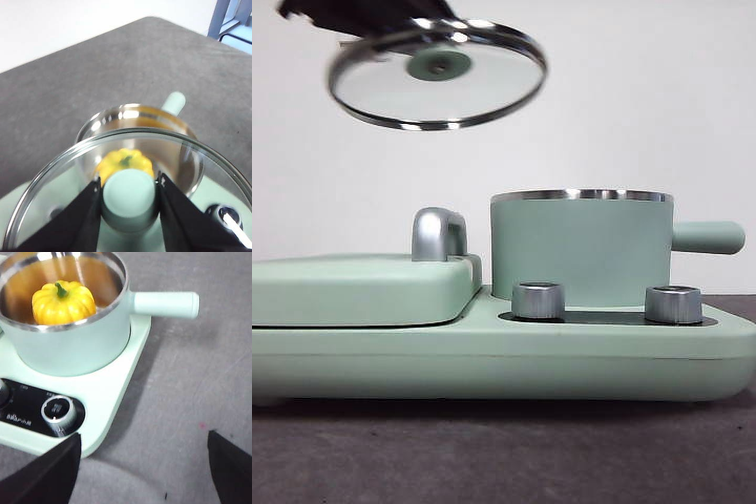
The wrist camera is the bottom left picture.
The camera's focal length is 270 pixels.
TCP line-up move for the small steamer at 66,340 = 0.08 metres to the left, 0.00 metres up
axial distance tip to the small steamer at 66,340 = 0.17 metres
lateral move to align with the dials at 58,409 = 0.09 metres to the left
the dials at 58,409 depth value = 0.29 metres
